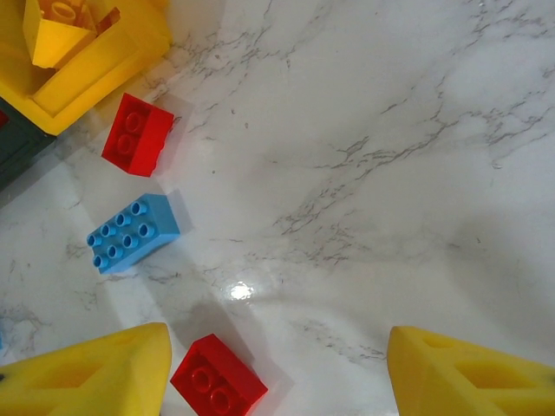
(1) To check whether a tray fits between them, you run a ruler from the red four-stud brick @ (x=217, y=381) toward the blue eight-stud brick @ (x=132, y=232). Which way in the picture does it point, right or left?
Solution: Left.
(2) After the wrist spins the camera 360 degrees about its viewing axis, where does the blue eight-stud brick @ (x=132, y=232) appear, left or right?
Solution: Left.
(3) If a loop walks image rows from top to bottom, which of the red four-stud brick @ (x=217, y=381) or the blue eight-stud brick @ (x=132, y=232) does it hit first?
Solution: The blue eight-stud brick.
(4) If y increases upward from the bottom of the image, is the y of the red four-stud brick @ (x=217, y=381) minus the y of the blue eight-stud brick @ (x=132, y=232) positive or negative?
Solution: Negative.
